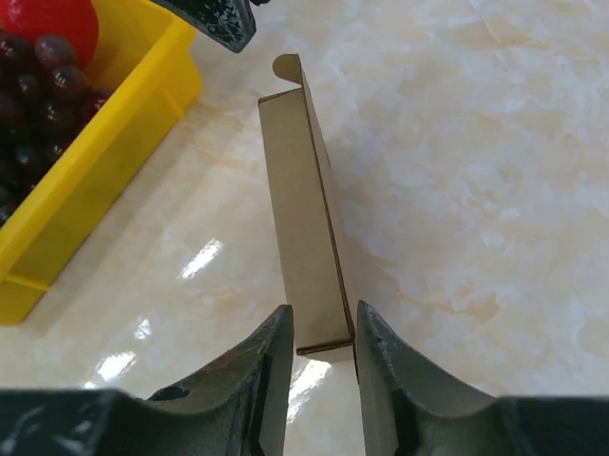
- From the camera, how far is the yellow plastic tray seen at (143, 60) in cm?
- 25.1 cm.
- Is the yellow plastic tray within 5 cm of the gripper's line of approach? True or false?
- False.
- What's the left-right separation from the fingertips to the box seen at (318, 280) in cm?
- Left by 0.4 cm.
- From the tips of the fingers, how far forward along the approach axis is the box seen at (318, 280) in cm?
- 2.6 cm.
